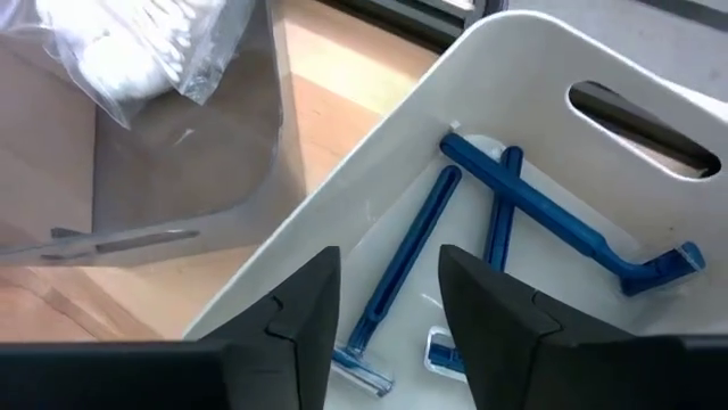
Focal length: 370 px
the spot at pixel 156,80 distance from lens:
20.6 centimetres
the spot at pixel 606,112 depth estimate:
19.6 centimetres
depth of the spot at pixel 107,382:
3.4 centimetres
range to the spot at pixel 423,220:
18.8 centimetres
3D distance between the spot at pixel 499,337 and the spot at pixel 100,60:
23.3 centimetres
which farther the spot at pixel 100,60 or the spot at pixel 499,337:
the spot at pixel 100,60
straight-line distance the spot at pixel 394,333 to the spot at pixel 107,382:
15.8 centimetres
